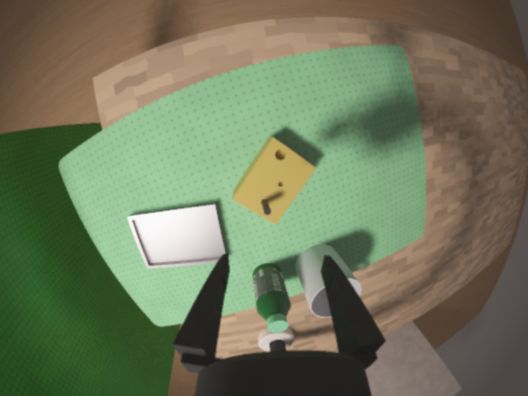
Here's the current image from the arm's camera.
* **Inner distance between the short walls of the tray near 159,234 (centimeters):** 14.4 centimetres
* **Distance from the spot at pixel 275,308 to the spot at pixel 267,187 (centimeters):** 17.7 centimetres
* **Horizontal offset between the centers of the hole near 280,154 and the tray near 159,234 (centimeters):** 21.3 centimetres
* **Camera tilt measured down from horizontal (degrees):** 70°
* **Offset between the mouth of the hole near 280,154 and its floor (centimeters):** 1.4 centimetres
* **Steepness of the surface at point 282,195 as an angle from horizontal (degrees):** 0°
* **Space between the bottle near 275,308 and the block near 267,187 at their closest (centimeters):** 9.8 centimetres
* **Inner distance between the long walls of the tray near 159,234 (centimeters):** 9.4 centimetres
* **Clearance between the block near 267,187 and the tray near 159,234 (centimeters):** 3.2 centimetres
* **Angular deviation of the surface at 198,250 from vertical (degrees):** 90°
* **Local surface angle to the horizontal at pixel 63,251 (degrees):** 90°
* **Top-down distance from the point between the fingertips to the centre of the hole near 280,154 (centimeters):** 6.3 centimetres
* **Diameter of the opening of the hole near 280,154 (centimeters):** 1.5 centimetres
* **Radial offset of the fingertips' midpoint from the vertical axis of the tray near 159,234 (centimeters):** 15.6 centimetres
